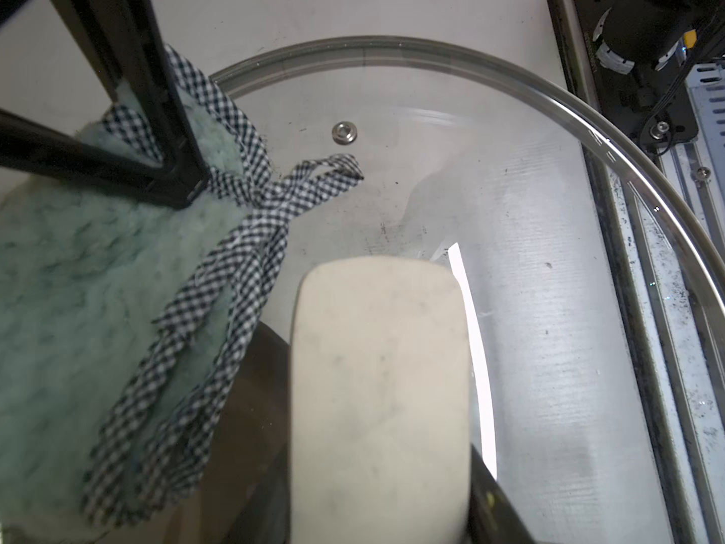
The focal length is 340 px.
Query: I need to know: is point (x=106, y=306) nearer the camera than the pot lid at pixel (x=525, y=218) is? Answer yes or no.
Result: yes
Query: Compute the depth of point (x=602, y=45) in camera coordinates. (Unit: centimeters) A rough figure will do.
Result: Maybe 30 cm.
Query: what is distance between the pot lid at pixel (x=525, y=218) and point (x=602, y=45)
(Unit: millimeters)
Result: Looks like 170 mm.
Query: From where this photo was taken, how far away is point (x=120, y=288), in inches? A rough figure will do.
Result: About 4 in.
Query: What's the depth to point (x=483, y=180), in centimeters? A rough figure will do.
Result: About 31 cm from the camera.
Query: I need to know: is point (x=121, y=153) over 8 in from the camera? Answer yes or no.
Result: no
